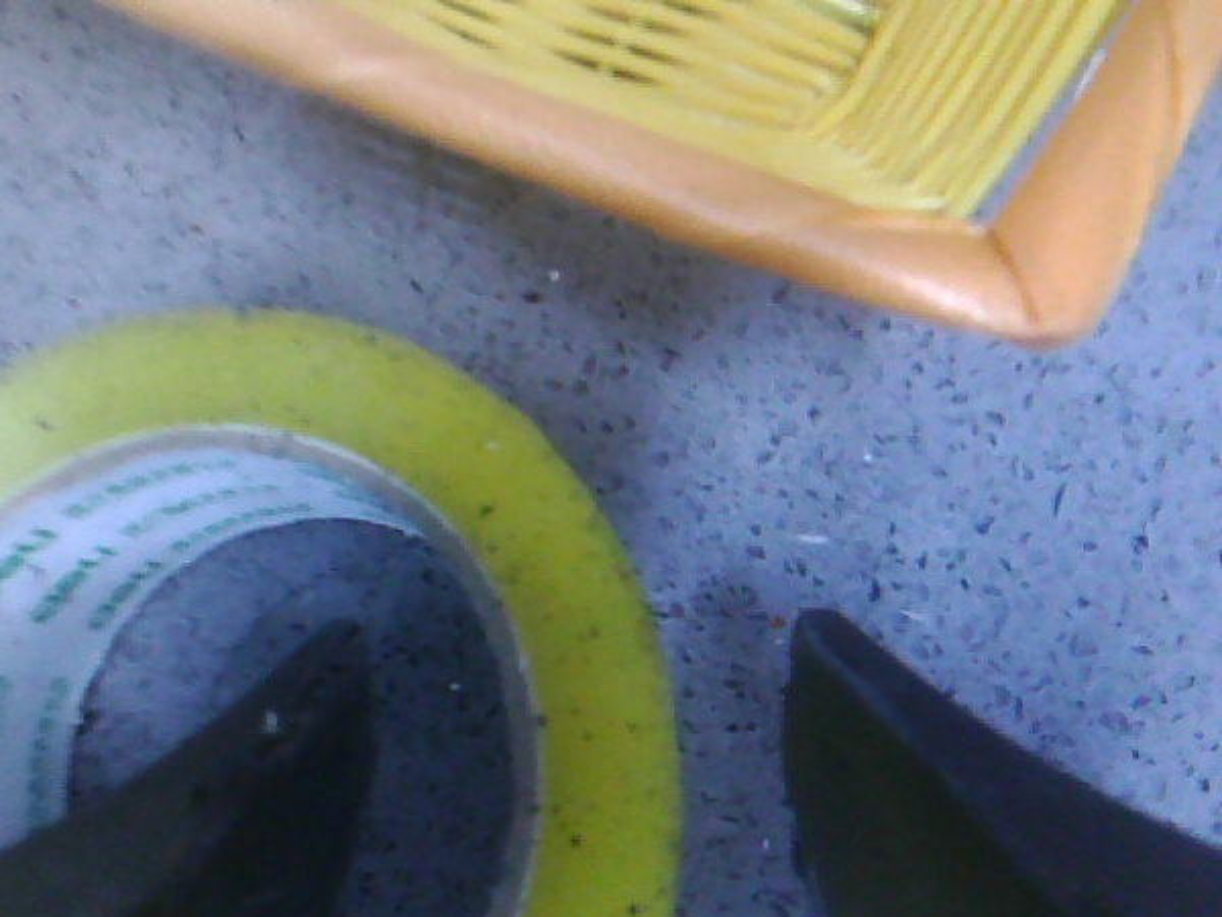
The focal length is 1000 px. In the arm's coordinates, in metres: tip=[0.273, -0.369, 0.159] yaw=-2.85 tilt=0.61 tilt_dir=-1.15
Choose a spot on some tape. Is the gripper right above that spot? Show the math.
Tape: pixel (147, 443)
Going straight down, the gripper lands at: (567, 733)
Error right in the image ≈ -0.049 m
Error up in the image ≈ 0.031 m
Image right, in the arm's axes = (cos(yaw), sin(yaw)) = (cos(-2.85), sin(-2.85)) = (-0.958, -0.287)
Image up, in the arm's axes = (-sin(yaw), cos(yaw)) = (0.287, -0.958)
Move = error right × image right + error up × image up = -0.049 × (-0.958, -0.287) + 0.031 × (0.287, -0.958) = (0.056, -0.016) m
Target = tip + move = (0.273, -0.369) + (0.056, -0.016) = (0.329, -0.385) m
Length of the move = √(0.056² + (-0.016)²) = 0.058 m
Lined up (within 0.02 m)? 0.058 ≥ 0.02, so no
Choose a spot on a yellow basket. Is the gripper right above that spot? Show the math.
Yellow basket: pixel (821, 141)
Going straight down, the gripper lands at: (567, 733)
Error right in the image ≈ 0.034 m
Error up in the image ≈ 0.085 m
Image right, in the arm's axes = (cos(yaw), sin(yaw)) = (cos(-2.85), sin(-2.85)) = (-0.958, -0.287)
Image up, in the arm's axes = (-sin(yaw), cos(yaw)) = (0.287, -0.958)
Move = error right × image right + error up × image up = 0.034 × (-0.958, -0.287) + 0.085 × (0.287, -0.958) = (-0.008, -0.091) m
Target = tip + move = (0.273, -0.369) + (-0.008, -0.091) = (0.265, -0.460) m
Length of the move = √((-0.008)² + (-0.091)²) = 0.091 m
Lined up (within 0.02 m)? 0.091 ≥ 0.02, so no
